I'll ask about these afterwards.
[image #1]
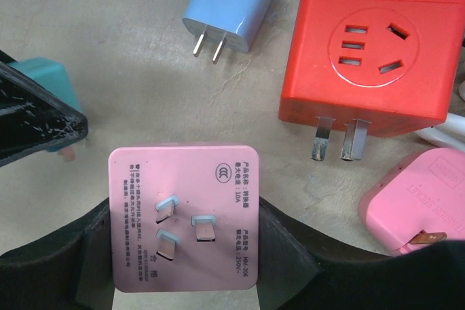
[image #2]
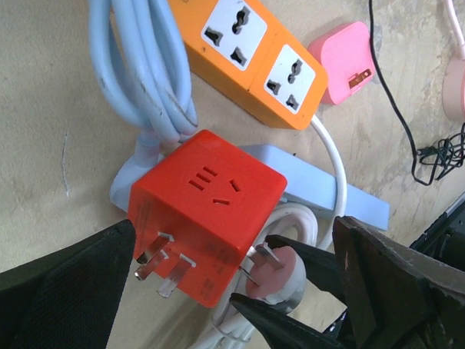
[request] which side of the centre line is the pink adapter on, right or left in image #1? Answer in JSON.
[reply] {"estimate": "right"}
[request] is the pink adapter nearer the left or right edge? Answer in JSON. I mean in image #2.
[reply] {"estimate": "right"}
